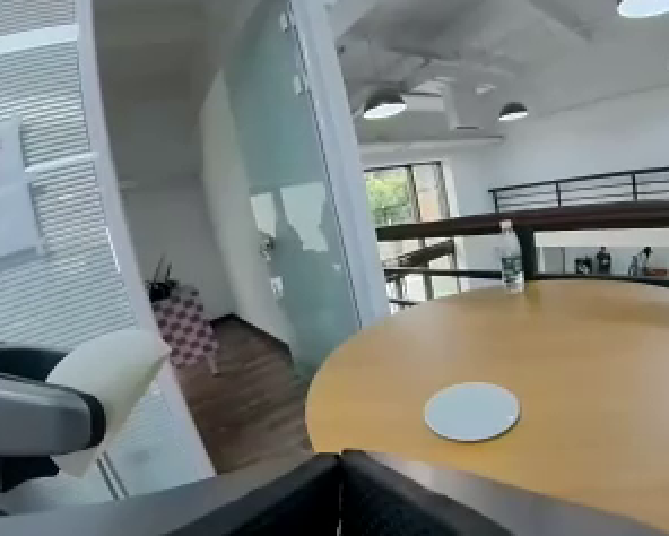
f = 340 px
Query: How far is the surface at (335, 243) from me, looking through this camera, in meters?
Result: ~1.672 meters
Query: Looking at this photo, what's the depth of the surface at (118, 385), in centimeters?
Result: ~13.7 centimeters
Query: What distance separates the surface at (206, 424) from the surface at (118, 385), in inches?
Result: ~88.9 inches
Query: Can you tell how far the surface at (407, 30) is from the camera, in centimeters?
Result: ~416.7 centimeters
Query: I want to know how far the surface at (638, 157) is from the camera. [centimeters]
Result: ~435.9 centimeters
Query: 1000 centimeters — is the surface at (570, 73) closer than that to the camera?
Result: yes
